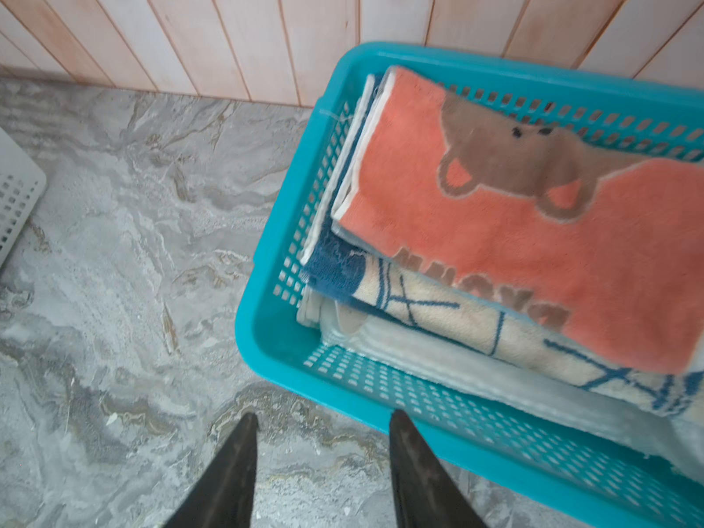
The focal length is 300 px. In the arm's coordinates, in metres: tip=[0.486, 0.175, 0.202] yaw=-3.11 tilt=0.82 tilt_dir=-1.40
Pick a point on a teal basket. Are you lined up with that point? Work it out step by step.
Teal basket: at (579, 474)
Spot straight below the gripper: (342, 400)
Gap right in the picture: about 0.135 m
Gap up in the picture: about -0.038 m
Picture right, in the arm's axes = (cos(yaw), sin(yaw)) = (cos(-3.11), sin(-3.11)) = (-1.000, -0.032)
Picture up, in the arm's axes = (-sin(yaw), cos(yaw)) = (0.032, -1.000)
Move = gap right * picture right + gap up * picture up = 0.135 * (-1.000, -0.032) + (-0.038) * (0.032, -1.000) = (-0.136, 0.034) m
Target = tip + move = (0.486, 0.175) + (-0.136, 0.034) = (0.350, 0.209) m
Length of the move = sqrt((-0.136)^2 + 0.034^2) = 0.140 m
Lined up (within 0.02 m)? 0.140 >= 0.02, so no
